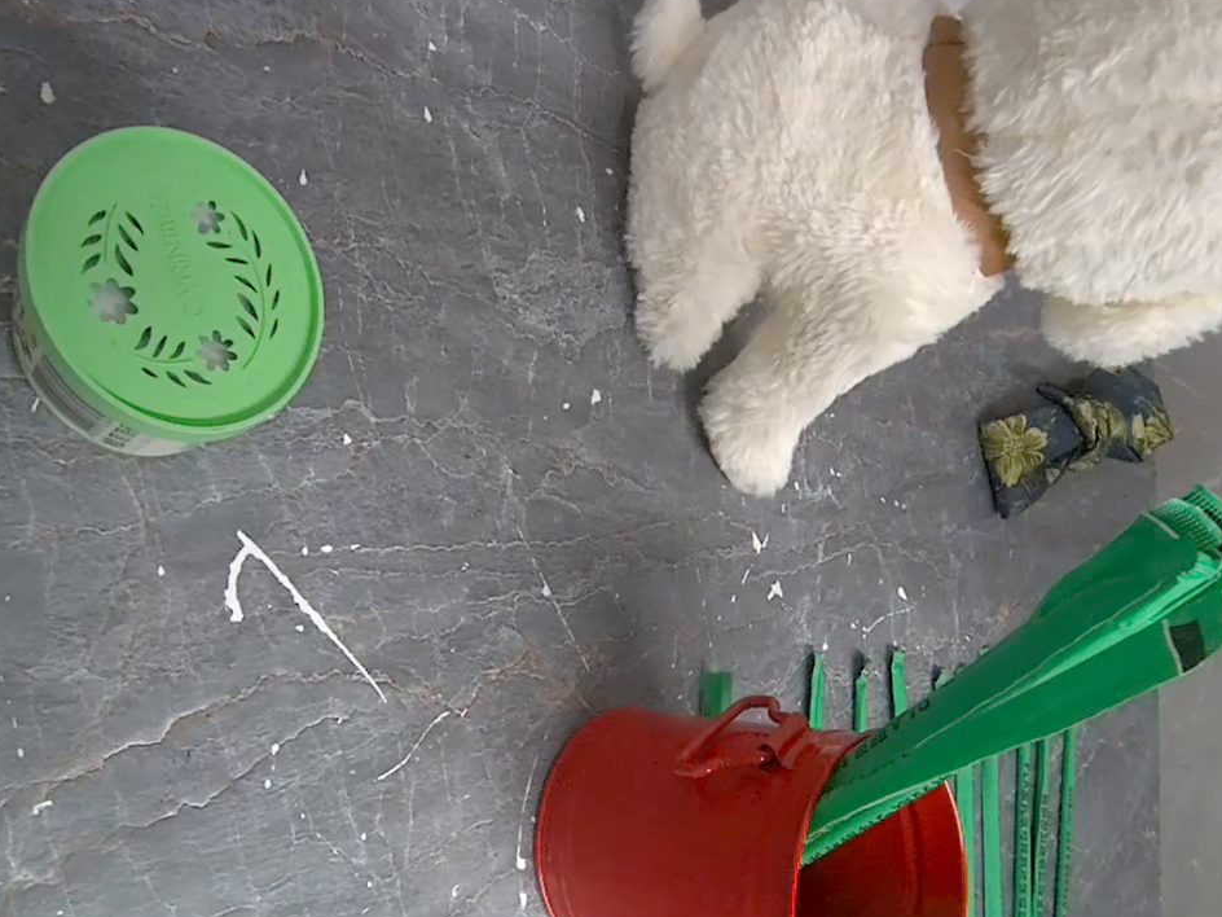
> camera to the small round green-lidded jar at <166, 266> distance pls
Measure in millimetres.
202 millimetres.
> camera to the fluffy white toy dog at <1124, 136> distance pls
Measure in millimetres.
255 millimetres.
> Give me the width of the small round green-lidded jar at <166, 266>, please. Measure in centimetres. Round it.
7 centimetres.
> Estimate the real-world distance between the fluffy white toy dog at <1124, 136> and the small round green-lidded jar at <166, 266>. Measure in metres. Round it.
0.27 metres.
